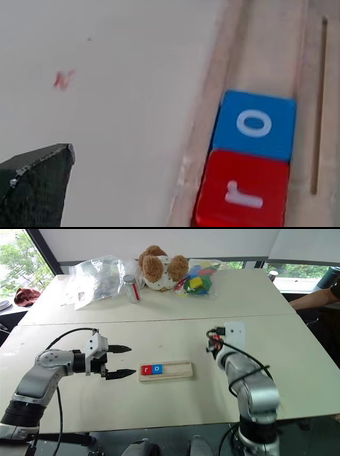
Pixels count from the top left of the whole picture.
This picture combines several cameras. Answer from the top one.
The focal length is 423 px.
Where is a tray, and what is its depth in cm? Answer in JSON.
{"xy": [322, 223], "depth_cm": 15.5}
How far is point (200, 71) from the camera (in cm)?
20.6
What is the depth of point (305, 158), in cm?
17.1
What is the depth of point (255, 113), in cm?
17.7
